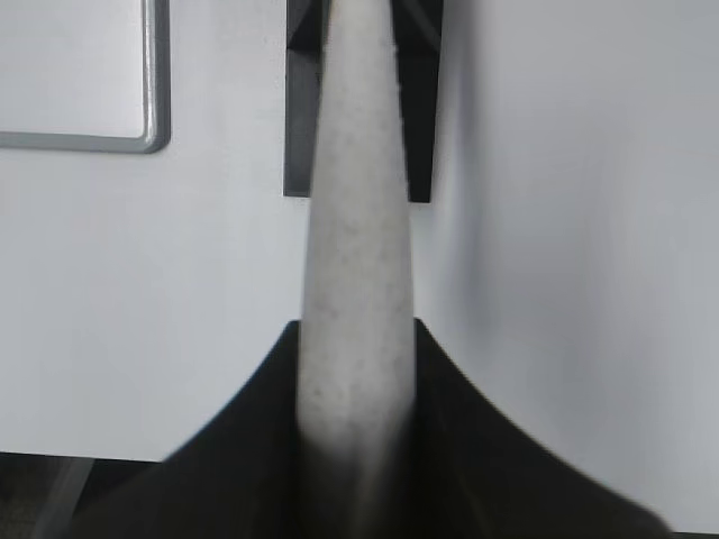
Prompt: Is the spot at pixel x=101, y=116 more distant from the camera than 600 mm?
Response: no

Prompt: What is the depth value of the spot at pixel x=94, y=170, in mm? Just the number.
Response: 298

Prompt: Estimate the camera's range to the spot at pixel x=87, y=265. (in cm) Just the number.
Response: 30.8

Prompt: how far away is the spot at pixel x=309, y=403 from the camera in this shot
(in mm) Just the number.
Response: 87

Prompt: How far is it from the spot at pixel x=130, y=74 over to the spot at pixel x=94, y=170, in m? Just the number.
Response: 0.055

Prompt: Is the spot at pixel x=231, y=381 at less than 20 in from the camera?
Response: yes

